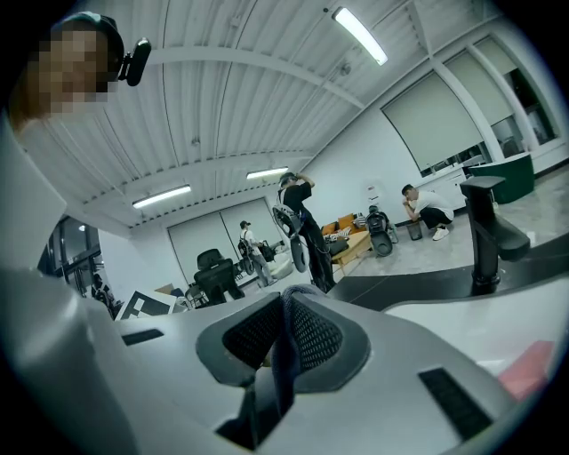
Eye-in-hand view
Give me the depth of pixel (198, 170). A rough figure will do.
=> 2.2 metres
Let me check the distance from pixel (404, 211) to pixel (223, 147). A rough figure will do.
=> 3.9 metres
Tell me the distance from the viewpoint to pixel (340, 122). A rough figure will do.
=> 2.6 metres
Estimate the distance that separates pixel (340, 209) and pixel (340, 122). A rough figure will do.
=> 2.3 metres
Tell me the distance from the viewpoint to pixel (376, 203). A rough figure will do.
=> 2.7 metres
Say whether pixel (404, 211) is located less than 2 metres from the camera that shot this. Answer yes or no.
=> no
Depth of pixel (340, 209) from the viewer? A rough figure will do.
=> 3.7 metres
How far from the camera would you say pixel (303, 110) is? A rough figure will do.
=> 2.0 metres
